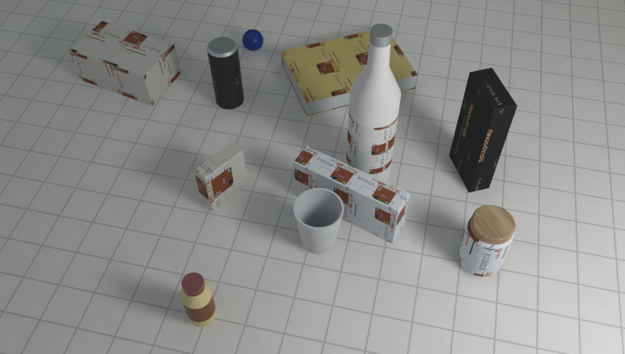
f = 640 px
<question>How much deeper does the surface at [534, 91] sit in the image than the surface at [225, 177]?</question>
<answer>I'd say 19.9 cm.</answer>
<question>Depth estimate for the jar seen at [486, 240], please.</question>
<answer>That's 89.3 cm.</answer>
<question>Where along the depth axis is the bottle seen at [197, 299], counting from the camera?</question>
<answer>86.5 cm.</answer>
